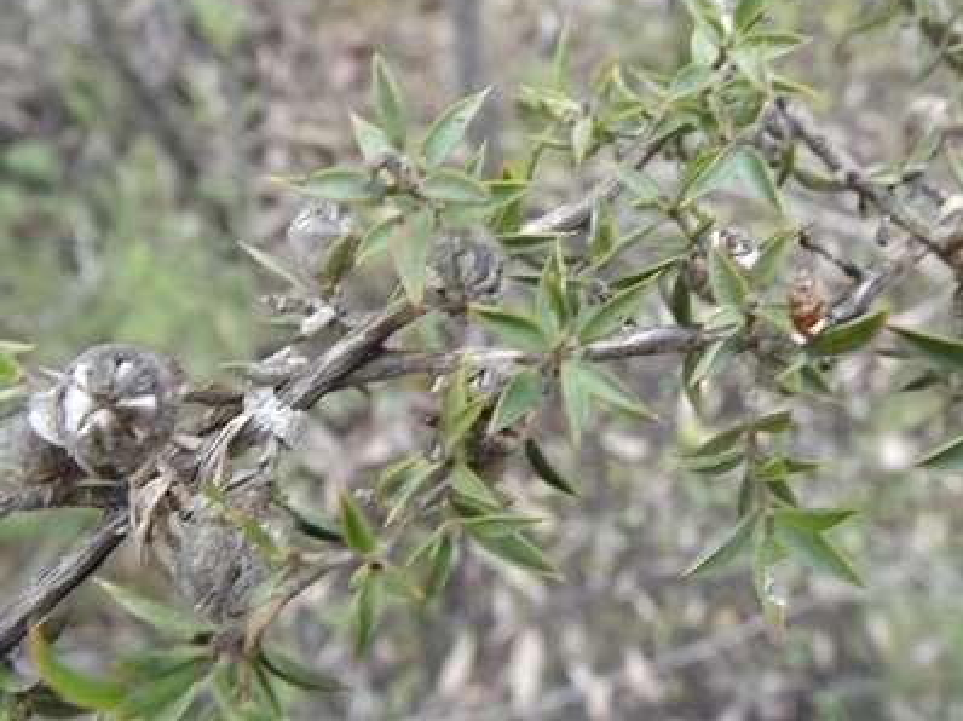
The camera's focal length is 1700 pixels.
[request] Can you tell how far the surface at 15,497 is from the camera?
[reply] I'd say 102 mm.
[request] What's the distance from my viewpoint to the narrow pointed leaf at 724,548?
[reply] I'd estimate 107 mm.
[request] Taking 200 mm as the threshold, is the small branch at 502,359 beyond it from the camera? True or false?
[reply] false
